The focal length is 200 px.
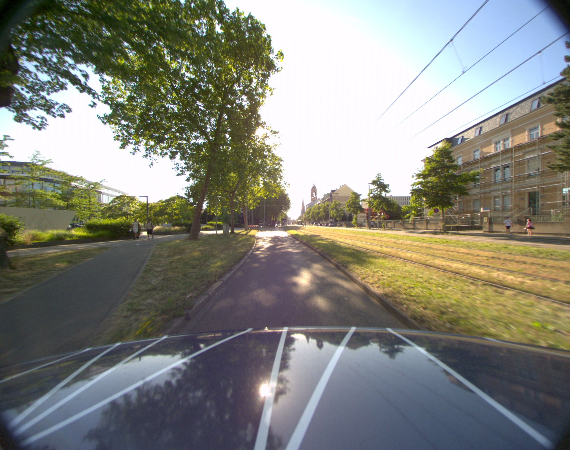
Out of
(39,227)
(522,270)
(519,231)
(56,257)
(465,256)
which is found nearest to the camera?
(522,270)

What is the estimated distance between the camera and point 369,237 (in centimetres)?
1918

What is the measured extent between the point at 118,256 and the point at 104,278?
14.2ft

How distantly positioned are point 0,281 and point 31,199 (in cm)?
3849

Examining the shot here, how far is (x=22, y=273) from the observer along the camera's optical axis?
221 inches

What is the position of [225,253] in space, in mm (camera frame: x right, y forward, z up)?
(-3218, 10636, -1411)

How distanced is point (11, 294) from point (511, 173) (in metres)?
46.4

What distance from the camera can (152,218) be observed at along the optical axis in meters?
41.2

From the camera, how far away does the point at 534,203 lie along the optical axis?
27006mm

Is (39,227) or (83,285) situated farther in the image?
(39,227)

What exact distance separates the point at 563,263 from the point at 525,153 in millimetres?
32866

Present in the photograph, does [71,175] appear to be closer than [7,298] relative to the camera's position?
No

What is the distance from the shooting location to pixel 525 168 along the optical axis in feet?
88.6

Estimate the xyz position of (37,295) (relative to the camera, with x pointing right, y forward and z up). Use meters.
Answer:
(-5.46, 4.40, -1.50)

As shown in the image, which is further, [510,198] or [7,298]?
[510,198]

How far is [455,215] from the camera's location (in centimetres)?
3833

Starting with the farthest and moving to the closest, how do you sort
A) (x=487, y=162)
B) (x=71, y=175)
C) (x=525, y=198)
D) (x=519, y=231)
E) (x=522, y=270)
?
(x=71, y=175), (x=487, y=162), (x=525, y=198), (x=519, y=231), (x=522, y=270)

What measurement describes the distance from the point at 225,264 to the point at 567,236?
27.4m

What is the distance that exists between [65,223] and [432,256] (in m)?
25.7

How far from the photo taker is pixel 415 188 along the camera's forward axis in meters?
24.6

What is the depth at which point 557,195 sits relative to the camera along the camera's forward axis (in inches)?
938

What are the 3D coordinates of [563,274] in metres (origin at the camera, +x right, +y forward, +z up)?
(7.17, 5.17, -1.23)

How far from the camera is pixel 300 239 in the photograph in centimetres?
1825
